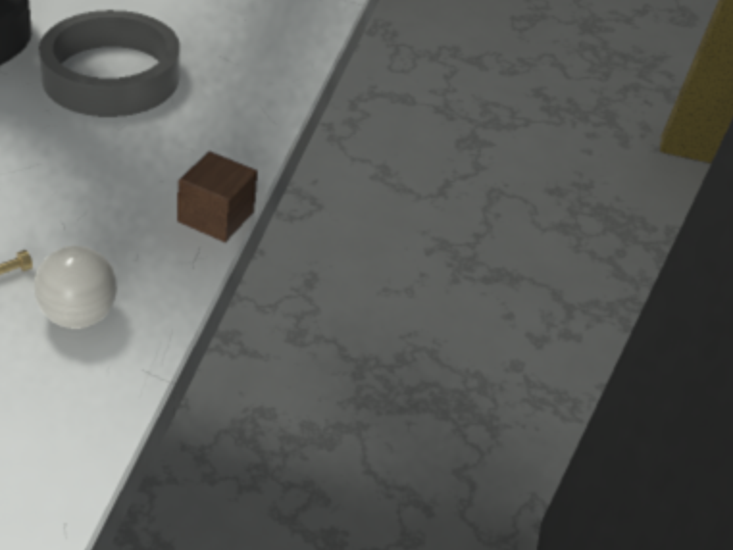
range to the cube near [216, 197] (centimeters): 56.8
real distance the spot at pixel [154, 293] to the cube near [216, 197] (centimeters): 6.3
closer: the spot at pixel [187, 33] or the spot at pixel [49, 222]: spot at pixel [49, 222]
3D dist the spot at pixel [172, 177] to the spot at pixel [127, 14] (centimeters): 15.6
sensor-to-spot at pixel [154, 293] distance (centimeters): 55.2
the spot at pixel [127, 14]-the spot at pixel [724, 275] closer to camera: spot at pixel [127, 14]
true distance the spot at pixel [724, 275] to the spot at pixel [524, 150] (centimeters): 114.9
